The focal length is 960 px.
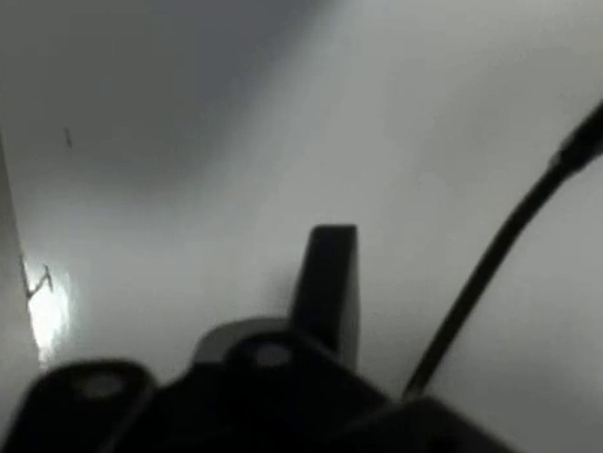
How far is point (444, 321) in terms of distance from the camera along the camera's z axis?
8.47 inches

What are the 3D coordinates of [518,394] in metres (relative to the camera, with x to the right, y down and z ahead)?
(0.049, 0.038, 0.216)

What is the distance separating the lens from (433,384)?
0.726 feet

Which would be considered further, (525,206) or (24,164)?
(24,164)

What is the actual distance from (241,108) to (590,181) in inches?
3.06

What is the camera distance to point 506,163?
201 mm

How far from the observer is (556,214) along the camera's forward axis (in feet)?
0.659

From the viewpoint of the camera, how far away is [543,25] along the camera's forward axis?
0.622ft

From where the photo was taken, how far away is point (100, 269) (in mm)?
236

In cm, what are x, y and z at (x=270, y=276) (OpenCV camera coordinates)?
(-0.7, 1.1, 22.4)

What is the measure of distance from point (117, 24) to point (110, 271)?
5.8 centimetres

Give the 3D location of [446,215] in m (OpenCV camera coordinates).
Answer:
(0.032, -0.002, 0.208)

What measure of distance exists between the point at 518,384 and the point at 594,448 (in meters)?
0.023

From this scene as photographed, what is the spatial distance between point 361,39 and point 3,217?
97mm

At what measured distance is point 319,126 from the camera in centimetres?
21.0

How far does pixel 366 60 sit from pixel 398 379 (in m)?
0.074

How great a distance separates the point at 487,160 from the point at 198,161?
65 millimetres

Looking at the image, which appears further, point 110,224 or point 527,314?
point 110,224

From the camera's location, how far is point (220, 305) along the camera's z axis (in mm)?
230

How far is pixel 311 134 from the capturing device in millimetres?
211
